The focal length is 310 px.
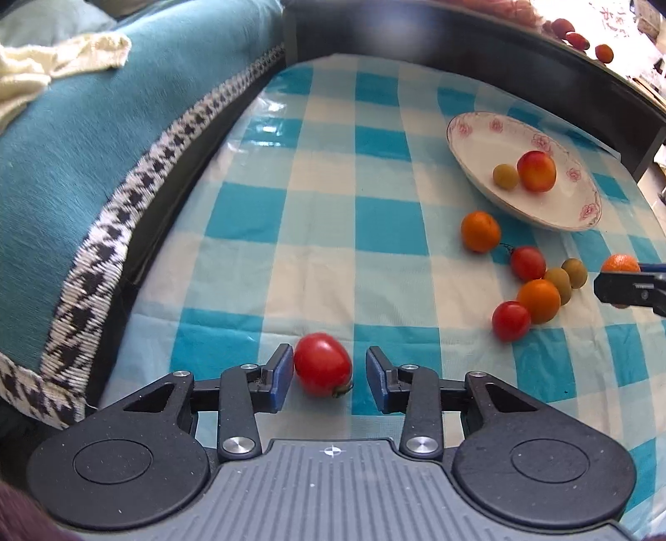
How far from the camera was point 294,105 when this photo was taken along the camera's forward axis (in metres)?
0.321

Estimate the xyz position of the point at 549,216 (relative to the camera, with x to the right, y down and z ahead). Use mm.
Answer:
(213, -65, 248)

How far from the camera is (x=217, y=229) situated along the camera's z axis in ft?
0.731

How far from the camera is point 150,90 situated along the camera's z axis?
0.568 feet

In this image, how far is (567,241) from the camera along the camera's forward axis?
24.4cm

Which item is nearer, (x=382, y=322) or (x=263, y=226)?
(x=382, y=322)

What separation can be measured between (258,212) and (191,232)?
5.5 cm

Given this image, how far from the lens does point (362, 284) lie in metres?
0.211

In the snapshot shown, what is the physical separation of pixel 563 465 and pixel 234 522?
0.068m

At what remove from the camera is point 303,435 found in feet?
0.523

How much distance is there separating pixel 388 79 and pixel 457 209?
0.227 meters

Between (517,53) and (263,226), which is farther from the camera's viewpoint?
(517,53)

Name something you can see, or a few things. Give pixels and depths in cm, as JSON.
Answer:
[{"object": "tomato", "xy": [323, 364], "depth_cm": 14.3}]

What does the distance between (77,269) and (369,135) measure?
0.291 m

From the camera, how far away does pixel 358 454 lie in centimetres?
6.1

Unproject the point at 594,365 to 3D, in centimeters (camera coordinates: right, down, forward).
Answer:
(21.1, 6.7, 17.8)

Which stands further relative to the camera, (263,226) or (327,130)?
(327,130)

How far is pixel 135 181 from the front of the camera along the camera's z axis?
16.7 cm
